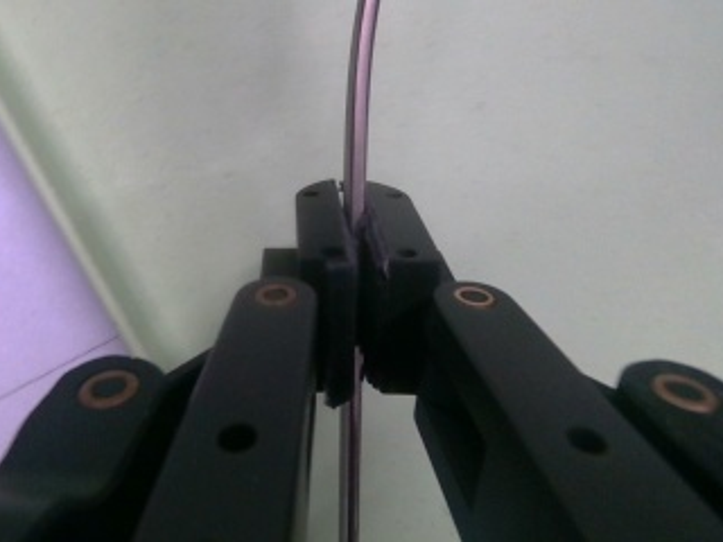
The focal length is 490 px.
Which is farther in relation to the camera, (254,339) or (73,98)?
(73,98)

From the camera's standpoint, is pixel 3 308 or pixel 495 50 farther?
pixel 495 50

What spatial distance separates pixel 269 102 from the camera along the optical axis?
12.3cm

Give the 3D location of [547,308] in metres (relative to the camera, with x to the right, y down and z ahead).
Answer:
(0.053, 0.011, 0.146)

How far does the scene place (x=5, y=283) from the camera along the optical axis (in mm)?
105

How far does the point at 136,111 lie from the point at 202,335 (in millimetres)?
56

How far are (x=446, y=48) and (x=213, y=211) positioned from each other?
7.9 centimetres

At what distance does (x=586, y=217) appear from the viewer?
15.1 cm

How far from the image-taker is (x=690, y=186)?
163 millimetres

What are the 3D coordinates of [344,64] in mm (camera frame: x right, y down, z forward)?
(-5, -54, 129)

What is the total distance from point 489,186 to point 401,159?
0.088ft

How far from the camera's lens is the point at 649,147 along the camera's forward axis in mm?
159

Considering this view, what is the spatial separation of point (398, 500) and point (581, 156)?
11.1 centimetres

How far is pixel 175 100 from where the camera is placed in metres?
0.116

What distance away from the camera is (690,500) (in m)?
0.051

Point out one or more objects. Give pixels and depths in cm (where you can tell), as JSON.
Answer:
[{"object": "pale green tray floor", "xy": [568, 136], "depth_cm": 15.0}, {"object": "spoon", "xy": [355, 111]}]

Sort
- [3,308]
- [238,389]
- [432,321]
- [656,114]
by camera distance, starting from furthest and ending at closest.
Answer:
1. [656,114]
2. [3,308]
3. [432,321]
4. [238,389]

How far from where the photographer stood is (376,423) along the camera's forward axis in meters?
0.129
